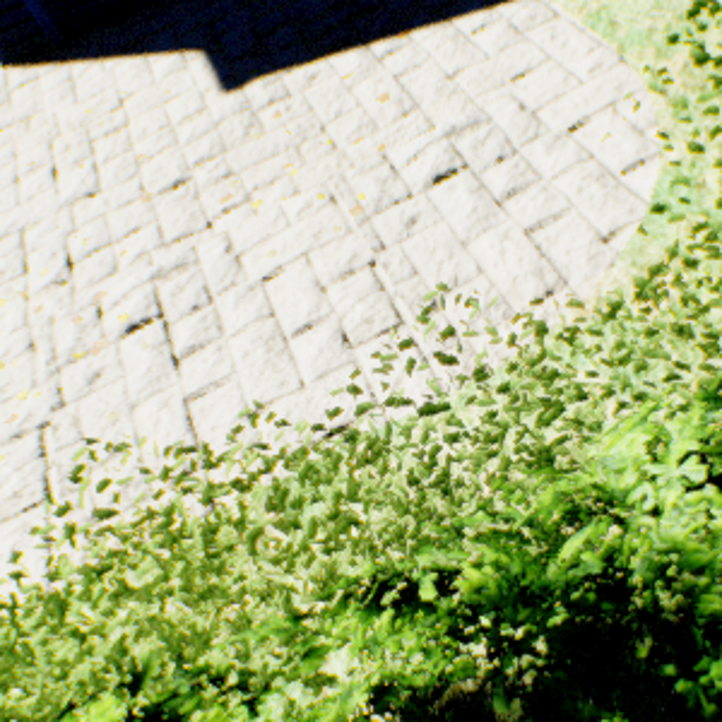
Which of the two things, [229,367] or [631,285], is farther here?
[229,367]

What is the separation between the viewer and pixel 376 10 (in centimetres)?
784

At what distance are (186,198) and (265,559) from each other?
12.0 ft

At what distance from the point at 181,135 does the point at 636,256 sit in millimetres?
4520

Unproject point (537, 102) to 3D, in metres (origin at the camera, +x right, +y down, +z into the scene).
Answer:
(1.40, -1.99, 6.07)

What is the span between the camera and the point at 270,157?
6748 mm

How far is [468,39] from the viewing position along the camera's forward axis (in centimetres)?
698

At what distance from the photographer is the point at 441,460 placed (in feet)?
13.8

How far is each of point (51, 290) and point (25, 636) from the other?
3.04 meters

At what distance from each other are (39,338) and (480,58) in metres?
4.25

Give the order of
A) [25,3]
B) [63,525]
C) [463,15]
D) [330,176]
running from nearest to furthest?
1. [63,525]
2. [330,176]
3. [463,15]
4. [25,3]

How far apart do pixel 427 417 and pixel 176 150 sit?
4.13 metres

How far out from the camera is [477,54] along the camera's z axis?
22.2 feet

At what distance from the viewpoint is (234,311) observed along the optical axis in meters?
5.62

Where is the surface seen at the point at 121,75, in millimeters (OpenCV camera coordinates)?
(-2472, -2961, 8644)

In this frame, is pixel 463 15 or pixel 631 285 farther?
pixel 463 15

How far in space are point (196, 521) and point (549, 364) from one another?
7.35 ft

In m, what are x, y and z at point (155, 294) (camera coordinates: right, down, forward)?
(-1.52, -0.47, 6.03)

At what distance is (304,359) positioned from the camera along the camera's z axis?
508cm

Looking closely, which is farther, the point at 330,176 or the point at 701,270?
the point at 330,176

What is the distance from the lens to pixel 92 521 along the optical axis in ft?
15.7

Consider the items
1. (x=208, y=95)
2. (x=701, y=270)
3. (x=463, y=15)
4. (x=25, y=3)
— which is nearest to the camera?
(x=701, y=270)

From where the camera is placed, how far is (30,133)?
8431 mm
